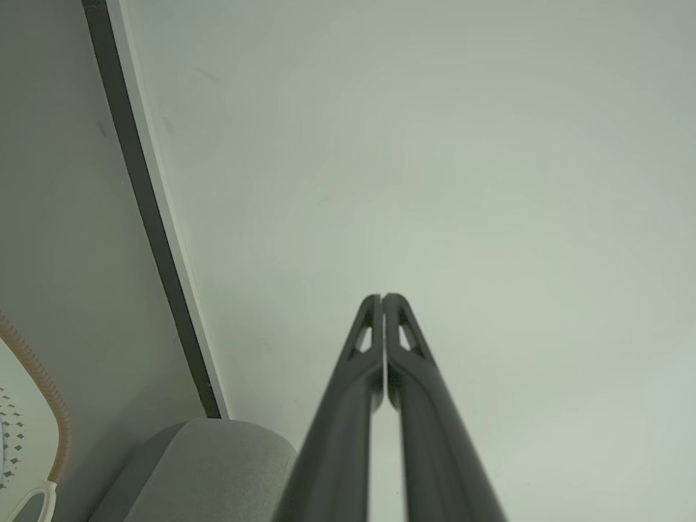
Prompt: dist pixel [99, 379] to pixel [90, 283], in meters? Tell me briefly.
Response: Roughly 0.172 m in a straight line.

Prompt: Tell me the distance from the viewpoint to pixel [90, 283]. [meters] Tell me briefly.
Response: Pixel [90, 283] sits about 0.615 m away.

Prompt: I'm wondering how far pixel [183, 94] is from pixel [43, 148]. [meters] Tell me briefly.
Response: I'd say 0.221 m.

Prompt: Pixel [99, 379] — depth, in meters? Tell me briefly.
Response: The depth is 0.630 m.

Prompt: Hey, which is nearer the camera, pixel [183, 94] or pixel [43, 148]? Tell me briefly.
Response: Pixel [43, 148] is nearer the lens.

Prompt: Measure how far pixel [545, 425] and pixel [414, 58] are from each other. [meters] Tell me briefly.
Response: About 0.923 m apart.

